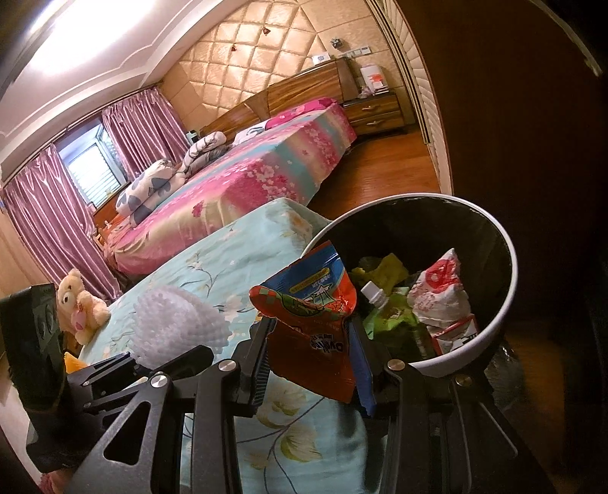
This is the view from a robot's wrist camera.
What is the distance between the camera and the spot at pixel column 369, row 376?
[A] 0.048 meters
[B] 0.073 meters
B
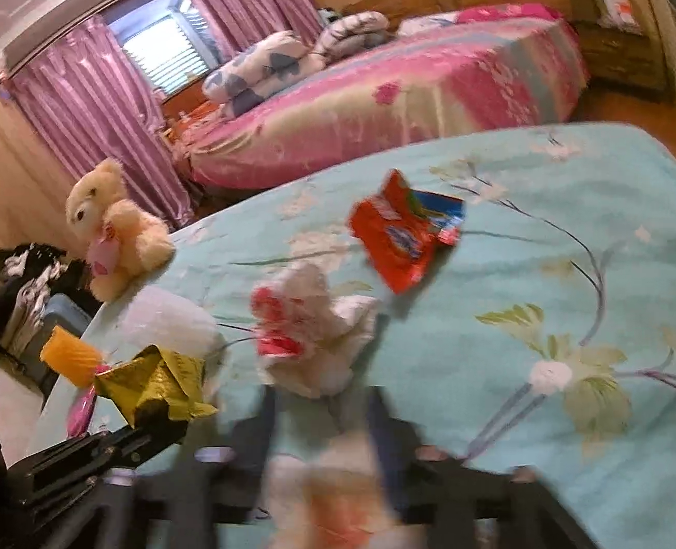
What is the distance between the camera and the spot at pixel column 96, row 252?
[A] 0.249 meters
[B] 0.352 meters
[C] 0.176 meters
B
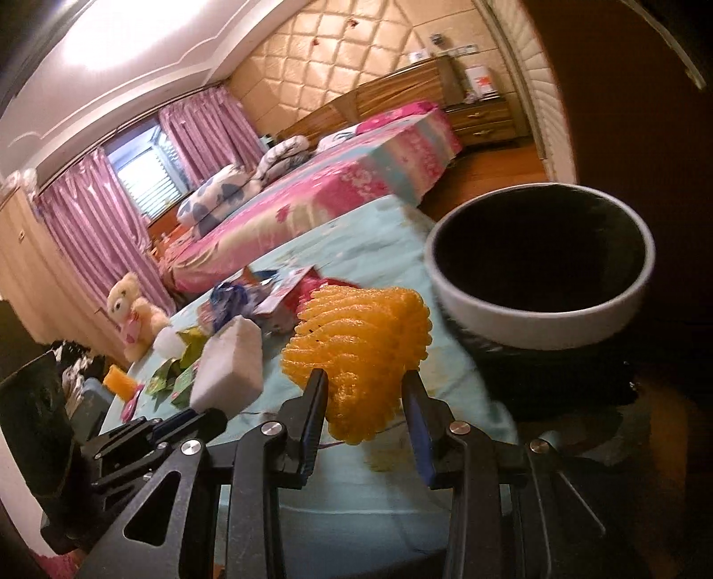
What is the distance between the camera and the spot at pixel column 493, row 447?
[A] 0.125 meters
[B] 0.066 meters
B
